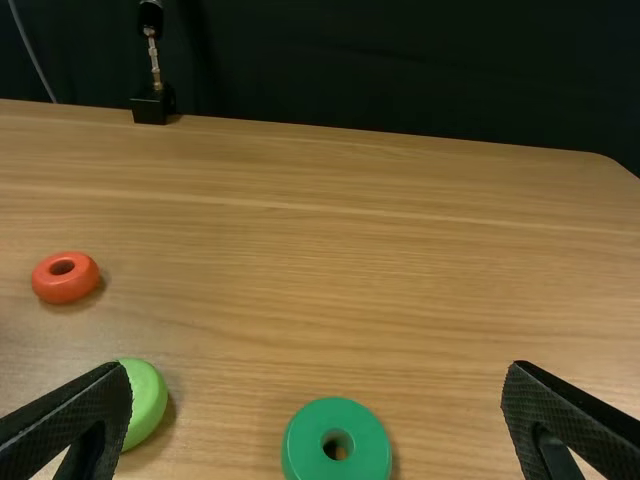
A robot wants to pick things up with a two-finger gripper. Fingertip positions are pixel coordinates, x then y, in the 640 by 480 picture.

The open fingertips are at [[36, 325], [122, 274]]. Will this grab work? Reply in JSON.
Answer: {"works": false, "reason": "slips"}

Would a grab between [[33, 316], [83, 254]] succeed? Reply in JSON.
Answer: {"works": true}

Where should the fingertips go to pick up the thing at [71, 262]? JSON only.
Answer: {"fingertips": [[18, 301], [114, 268]]}

